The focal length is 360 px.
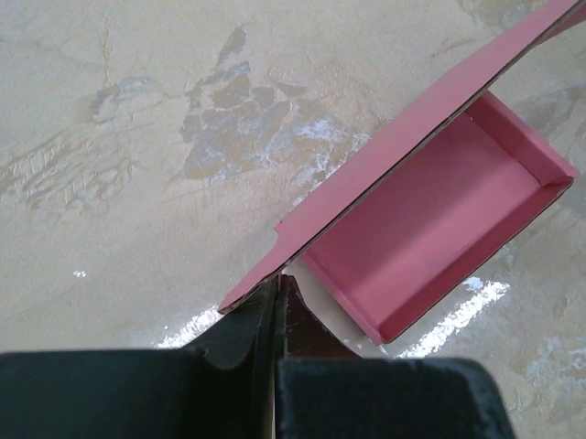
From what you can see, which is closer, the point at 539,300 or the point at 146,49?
the point at 539,300

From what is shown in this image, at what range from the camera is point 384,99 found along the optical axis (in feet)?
0.770

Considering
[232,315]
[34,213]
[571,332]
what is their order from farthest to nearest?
[34,213]
[571,332]
[232,315]

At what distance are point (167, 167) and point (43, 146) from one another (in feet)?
0.285

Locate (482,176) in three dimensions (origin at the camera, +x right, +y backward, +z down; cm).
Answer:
(10.6, -20.5, -2.6)

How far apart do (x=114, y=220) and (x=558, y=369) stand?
270 millimetres

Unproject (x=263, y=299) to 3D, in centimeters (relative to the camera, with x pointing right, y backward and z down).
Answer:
(-1.1, -10.9, 2.4)

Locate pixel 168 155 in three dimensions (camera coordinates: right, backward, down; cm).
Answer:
(-8.5, -23.0, -4.4)

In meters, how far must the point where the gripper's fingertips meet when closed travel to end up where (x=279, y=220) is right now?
0.073

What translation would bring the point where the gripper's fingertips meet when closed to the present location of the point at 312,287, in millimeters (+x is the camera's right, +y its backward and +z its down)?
(16, -59, 13)

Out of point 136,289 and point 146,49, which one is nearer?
point 136,289

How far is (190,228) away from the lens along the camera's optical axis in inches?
8.58

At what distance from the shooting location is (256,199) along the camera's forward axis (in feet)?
0.724

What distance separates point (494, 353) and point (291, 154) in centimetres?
16.5

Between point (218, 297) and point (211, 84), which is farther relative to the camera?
point (211, 84)

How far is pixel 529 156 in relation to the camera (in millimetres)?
185

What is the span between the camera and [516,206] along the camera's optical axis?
0.653 feet

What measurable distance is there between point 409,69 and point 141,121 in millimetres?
183

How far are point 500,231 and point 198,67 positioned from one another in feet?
0.720

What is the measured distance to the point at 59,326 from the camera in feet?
0.676

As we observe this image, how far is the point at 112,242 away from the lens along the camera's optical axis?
0.712ft

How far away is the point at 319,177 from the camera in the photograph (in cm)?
22.3

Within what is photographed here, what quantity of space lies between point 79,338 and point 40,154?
12.4 cm

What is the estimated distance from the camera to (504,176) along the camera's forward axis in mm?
200

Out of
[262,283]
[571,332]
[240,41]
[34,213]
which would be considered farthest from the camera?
[240,41]

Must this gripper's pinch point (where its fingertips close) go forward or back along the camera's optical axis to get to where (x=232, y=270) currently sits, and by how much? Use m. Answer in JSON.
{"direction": "forward", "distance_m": 0.063}

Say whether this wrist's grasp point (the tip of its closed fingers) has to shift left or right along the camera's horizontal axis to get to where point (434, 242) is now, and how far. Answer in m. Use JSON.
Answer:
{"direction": "right", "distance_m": 0.086}
